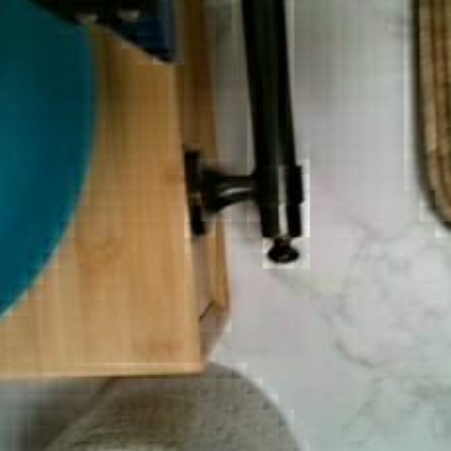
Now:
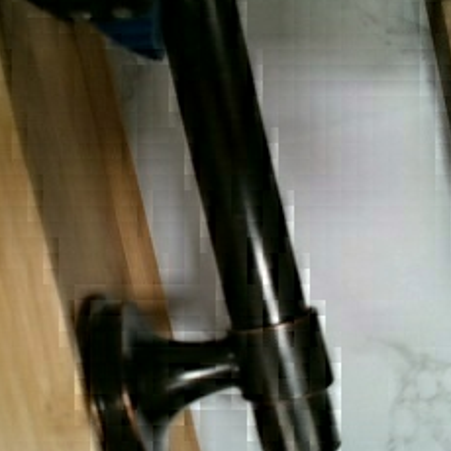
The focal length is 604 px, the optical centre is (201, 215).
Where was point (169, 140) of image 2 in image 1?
[236, 74]
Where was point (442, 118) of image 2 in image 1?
[412, 81]
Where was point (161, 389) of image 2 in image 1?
[216, 195]
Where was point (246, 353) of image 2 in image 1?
[261, 180]
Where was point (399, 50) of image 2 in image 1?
[392, 33]
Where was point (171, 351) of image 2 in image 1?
[222, 182]
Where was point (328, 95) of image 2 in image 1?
[341, 57]
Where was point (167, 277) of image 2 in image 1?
[222, 161]
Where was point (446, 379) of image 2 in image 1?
[388, 248]
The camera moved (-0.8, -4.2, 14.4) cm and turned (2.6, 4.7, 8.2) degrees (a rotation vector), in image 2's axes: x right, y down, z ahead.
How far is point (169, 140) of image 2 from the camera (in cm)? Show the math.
Match in image 1: (236, 74)
Lens distortion: small
With the camera's turn undone = (236, 74) rotated by (-2.6, -4.7, -8.2) degrees = (168, 103)
Disparity in y = 103 - 140 = -37 px
Pixels from centre = 103 - 215 = -112 px
Depth = (focal length * move down - pixels from centre * move ahead) / disparity = (604 * (-4.2) - (-112) * 14.4) / (-37) = (-2536.8 - (-1612.8)) / (-37) = -924 / (-37) = 25.0 cm
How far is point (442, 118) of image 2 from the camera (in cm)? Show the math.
Match in image 1: (412, 81)
Lens distortion: small
With the camera's turn undone = (412, 81) rotated by (-2.6, -4.7, -8.2) degrees = (338, 88)
Disparity in x = 338 - 442 = -104 px
Pixels from centre = 338 - 201 = 137 px
Depth = (focal length * move right - pixels from centre * move ahead) / disparity = (604 * (-0.8) - 137 * 14.4) / (-104) = (-483.2 - 1972.8) / (-104) = -2456 / (-104) = 23.6 cm
